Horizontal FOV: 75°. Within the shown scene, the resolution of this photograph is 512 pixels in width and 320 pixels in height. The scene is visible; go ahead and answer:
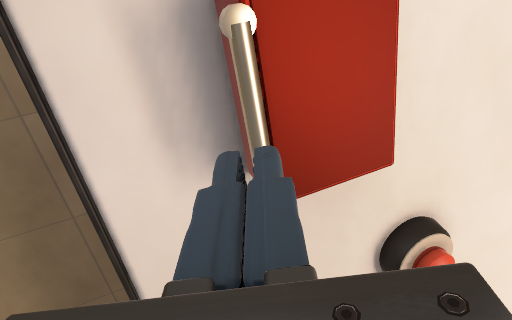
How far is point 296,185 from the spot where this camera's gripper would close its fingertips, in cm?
14.2

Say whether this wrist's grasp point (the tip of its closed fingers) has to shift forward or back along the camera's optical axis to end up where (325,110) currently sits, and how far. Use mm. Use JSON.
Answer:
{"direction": "forward", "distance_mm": 116}

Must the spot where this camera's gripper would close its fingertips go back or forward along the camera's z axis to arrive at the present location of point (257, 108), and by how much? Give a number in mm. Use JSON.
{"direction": "forward", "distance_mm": 74}

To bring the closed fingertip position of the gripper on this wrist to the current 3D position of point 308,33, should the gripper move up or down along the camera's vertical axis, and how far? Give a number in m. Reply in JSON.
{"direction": "up", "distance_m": 0.098}

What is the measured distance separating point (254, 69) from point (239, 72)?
0.01 meters

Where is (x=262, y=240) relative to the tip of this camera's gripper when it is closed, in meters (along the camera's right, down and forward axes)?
(0.004, 0.015, -0.061)

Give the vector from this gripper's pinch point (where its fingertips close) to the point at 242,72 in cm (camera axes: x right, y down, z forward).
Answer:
(-0.7, -6.4, 6.2)

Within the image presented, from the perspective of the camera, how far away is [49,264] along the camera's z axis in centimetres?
110.5

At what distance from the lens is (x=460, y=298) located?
0.06 m

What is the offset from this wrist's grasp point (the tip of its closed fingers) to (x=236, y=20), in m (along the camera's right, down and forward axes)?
(-0.010, -0.092, 0.049)

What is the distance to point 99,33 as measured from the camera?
26.3 cm

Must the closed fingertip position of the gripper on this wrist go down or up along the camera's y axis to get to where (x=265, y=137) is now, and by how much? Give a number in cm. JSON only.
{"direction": "up", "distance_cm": 2.3}

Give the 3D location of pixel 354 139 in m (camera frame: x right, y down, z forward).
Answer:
(0.087, -0.018, 0.291)

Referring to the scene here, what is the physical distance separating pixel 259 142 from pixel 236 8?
0.291 ft

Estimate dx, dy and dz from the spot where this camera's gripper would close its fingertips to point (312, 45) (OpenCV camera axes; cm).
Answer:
(4.3, -9.1, 9.1)

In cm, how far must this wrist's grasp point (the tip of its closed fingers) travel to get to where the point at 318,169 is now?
14.9

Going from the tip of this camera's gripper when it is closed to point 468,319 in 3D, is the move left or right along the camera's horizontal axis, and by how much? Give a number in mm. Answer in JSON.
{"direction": "right", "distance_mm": 36}

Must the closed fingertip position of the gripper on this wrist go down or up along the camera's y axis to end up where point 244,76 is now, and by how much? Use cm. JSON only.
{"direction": "up", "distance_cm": 6.2}

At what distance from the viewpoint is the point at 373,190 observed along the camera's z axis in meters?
0.43
